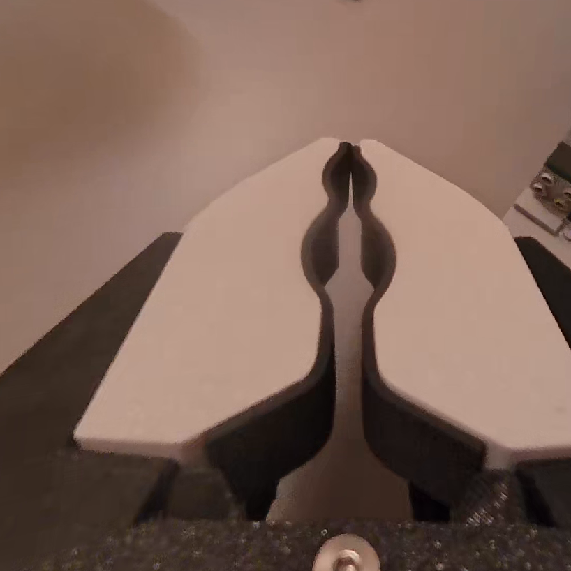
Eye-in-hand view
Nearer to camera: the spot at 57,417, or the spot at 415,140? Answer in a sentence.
Of the spot at 57,417 and the spot at 415,140, the camera is closer to the spot at 57,417.
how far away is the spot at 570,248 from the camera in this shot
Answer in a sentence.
Looking through the camera, the spot at 570,248 is about 17.6 cm away.
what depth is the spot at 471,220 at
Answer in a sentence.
Judging by eye, the spot at 471,220 is 9.5 cm from the camera.
